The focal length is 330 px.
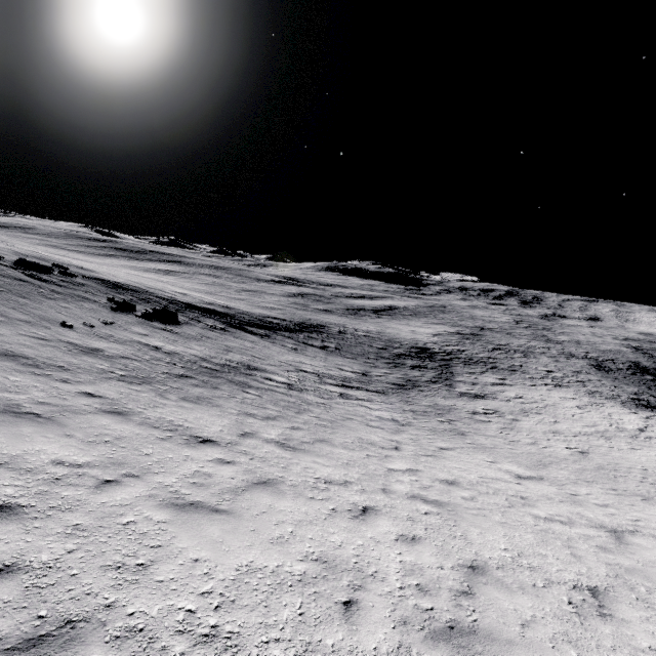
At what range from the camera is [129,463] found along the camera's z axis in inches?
238

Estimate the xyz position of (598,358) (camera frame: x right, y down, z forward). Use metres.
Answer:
(39.34, 4.40, 47.78)

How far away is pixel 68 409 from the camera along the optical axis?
23.9ft

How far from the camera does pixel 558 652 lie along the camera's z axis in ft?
13.9

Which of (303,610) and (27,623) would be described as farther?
(303,610)

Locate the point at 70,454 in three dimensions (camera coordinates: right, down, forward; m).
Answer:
(-4.49, 2.21, 5.72)

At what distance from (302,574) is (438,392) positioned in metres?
22.5

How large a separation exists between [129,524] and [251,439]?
4.79m

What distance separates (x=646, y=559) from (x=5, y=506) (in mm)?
12426

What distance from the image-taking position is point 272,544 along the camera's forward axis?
16.2 feet

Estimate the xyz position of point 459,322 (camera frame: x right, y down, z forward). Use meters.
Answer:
(26.13, -1.12, 65.06)

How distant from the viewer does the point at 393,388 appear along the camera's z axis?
933 inches

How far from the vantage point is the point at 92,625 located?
306 cm

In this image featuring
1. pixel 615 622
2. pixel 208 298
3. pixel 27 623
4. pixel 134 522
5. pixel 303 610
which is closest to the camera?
pixel 27 623

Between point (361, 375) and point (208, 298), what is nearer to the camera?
point (361, 375)

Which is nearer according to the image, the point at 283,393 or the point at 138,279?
the point at 283,393

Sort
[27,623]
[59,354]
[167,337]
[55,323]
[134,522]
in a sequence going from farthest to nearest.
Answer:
[167,337] > [55,323] > [59,354] > [134,522] > [27,623]

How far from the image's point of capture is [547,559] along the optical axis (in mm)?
6605

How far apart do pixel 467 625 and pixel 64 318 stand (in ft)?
59.0

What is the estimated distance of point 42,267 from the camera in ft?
73.3

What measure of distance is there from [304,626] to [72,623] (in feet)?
7.53

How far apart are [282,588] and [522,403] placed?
2634 cm

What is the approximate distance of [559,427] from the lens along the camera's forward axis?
67.3 feet
